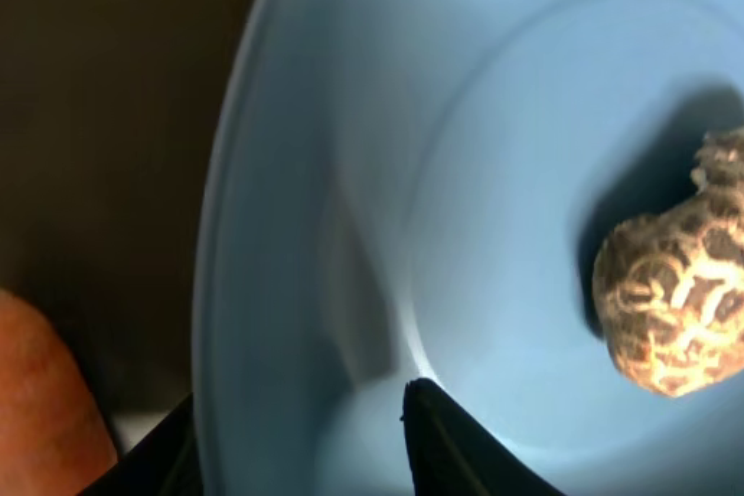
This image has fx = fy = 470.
Give the horizontal offset in the image from the fingertips to the carrot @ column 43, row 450.
1: left: 4 cm
2: right: 4 cm
1

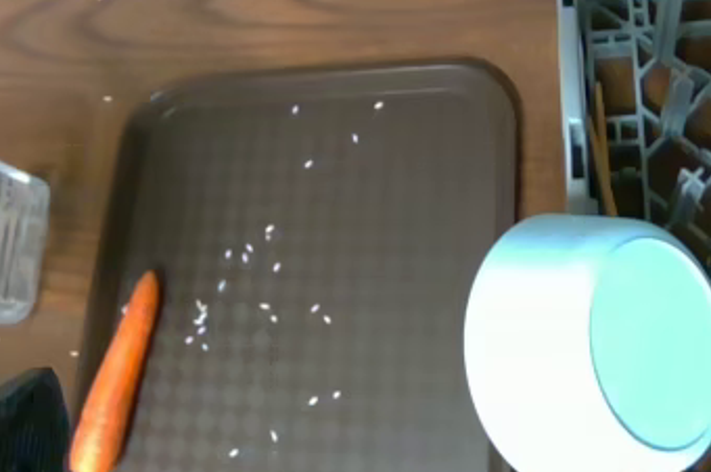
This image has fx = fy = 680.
Give the horizontal offset in the image from the fingertips to the carrot @ column 105, row 420.
1: left: 20 cm
2: right: 20 cm
1

